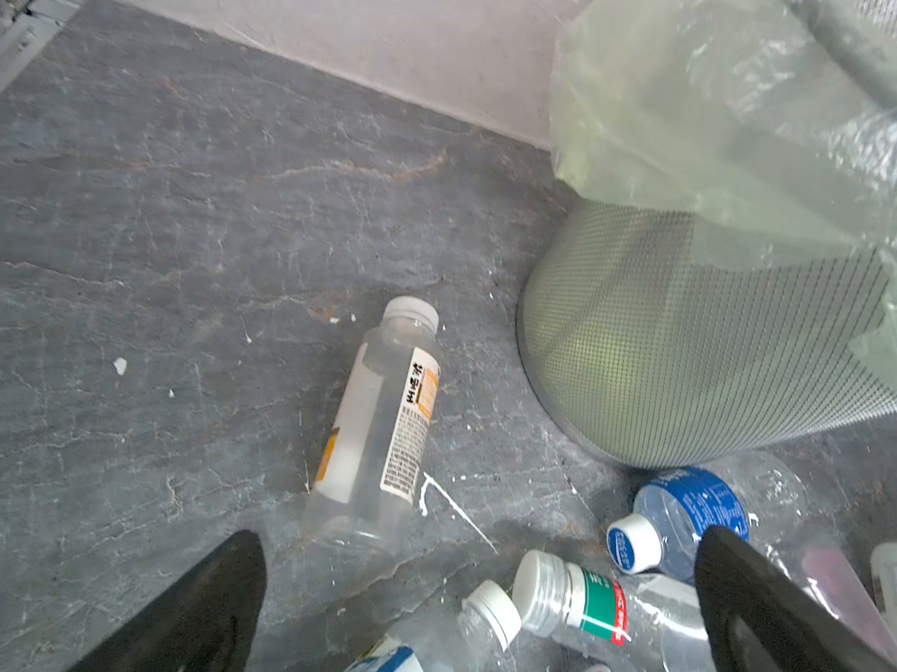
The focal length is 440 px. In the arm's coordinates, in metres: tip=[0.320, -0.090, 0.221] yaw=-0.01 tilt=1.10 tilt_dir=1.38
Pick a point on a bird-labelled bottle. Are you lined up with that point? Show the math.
Bird-labelled bottle: pixel (370, 464)
Going straight down, the gripper lands at: (356, 607)
Gap right in the picture ≈ -0.008 m (measured parallel to the ground, though from here the point appears right of the landing spot)
Gap up in the picture ≈ 0.059 m
Picture right, in the arm's axes = (cos(yaw), sin(yaw)) = (cos(-0.01), sin(-0.01)) = (1.000, -0.010)
Picture up, in the arm's axes = (-sin(yaw), cos(yaw)) = (0.010, 1.000)
Move = gap right × picture right + gap up × picture up = -0.008 × (1.000, -0.010) + 0.059 × (0.010, 1.000) = (-0.007, 0.059) m
Goal = tip + move = (0.320, -0.090) + (-0.007, 0.059) = (0.313, -0.031) m
Length of the move = √((-0.007)² + 0.059²) = 0.059 m
Lined up (within 0.02 m)? 0.059 ≥ 0.02, so no
